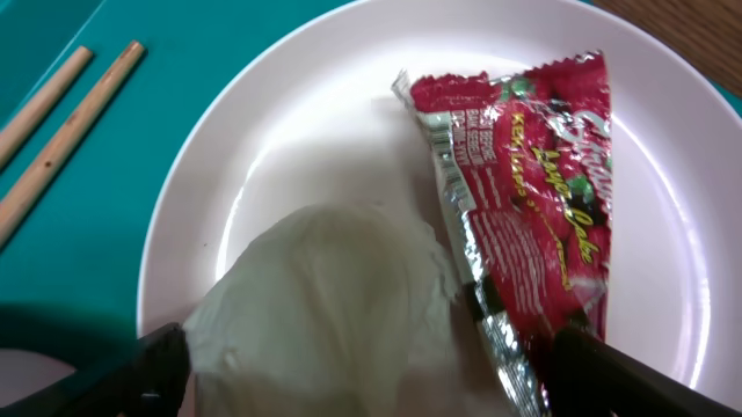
1. If the red-and-white snack wrapper seen at column 516, row 127 were pushed directly toward the centre of the photo, which way would it move in the image, left or right?
left
2. Should the camera pan left to bring the red-and-white snack wrapper seen at column 516, row 127 to the centre of the shot?
no
